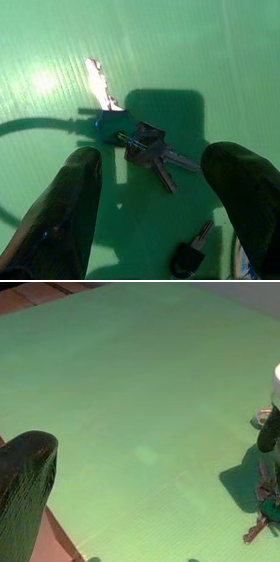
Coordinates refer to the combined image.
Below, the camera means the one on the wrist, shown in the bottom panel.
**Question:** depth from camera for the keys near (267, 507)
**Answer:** 28.1 centimeters

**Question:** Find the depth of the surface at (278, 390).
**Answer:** 19.1 centimeters

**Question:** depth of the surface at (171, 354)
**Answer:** 46.5 centimeters

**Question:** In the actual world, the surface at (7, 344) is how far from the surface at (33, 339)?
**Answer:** 3.8 centimeters

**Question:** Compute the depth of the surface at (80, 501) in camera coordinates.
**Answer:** 29.5 centimeters

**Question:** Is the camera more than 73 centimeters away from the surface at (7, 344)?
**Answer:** No

